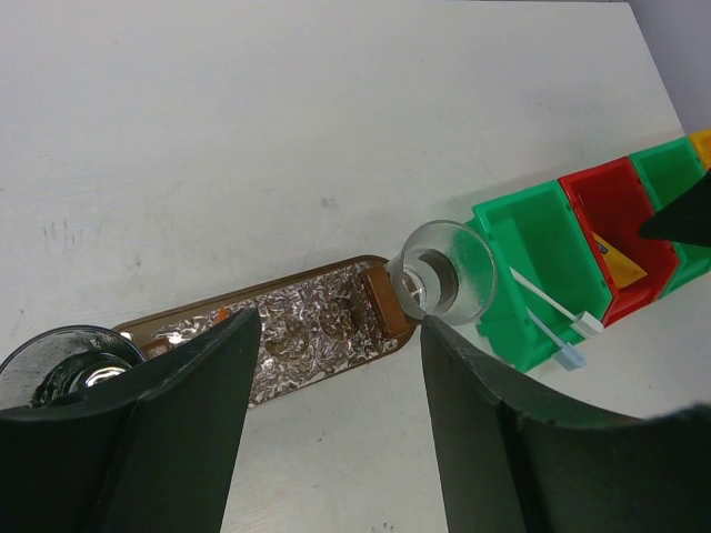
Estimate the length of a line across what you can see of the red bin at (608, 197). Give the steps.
Real span ≈ 17.8 cm
Edges: (601, 165), (644, 304)
Span in the image = √((644 - 601)² + (304 - 165)²) = 145 px
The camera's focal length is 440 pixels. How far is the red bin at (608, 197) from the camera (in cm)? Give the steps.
Distance = focal length · real span / span in the image = 440 · 17.8 / 145 = 54.0 cm
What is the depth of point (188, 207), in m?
0.419
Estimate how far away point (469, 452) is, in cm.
8.5
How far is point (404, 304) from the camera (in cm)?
34.1
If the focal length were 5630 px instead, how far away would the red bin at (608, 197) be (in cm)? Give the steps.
Distance = focal length · real span / span in the image = 5630 · 17.8 / 145 = 691.1 cm
